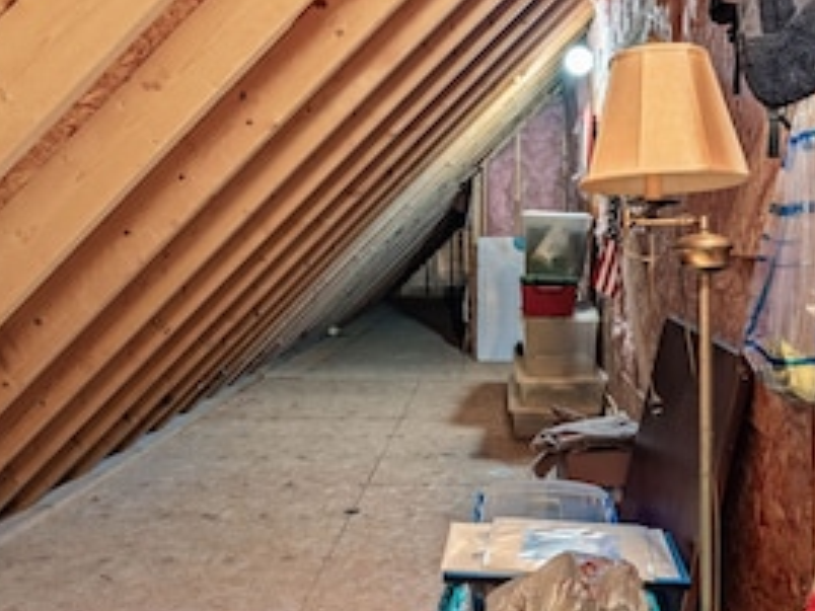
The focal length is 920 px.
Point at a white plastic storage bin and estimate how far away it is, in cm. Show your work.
Position in the image: (545, 500)
Opposite edges: (478, 500), (615, 503)
Span in pixels = sqrt((615 - 478)^2 + (503 - 500)^2) = 137 px
True span: about 36.3 cm
Depth = focal length * true span / span in pixels = 920 * 36.3 / 137 = 243.8 cm
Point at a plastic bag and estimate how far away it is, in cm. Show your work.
Position in the image: (804, 275)
Opposite edges: (801, 399), (807, 101)
Span in pixels = sqrt((807 - 801)^2 + (399 - 101)^2) = 298 px
True span: about 55.6 cm
Depth = focal length * true span / span in pixels = 920 * 55.6 / 298 = 171.7 cm
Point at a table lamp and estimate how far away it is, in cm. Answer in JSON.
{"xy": [658, 171], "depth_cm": 161.1}
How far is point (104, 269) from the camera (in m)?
2.23
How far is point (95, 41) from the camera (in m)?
1.50
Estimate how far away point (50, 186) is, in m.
1.83
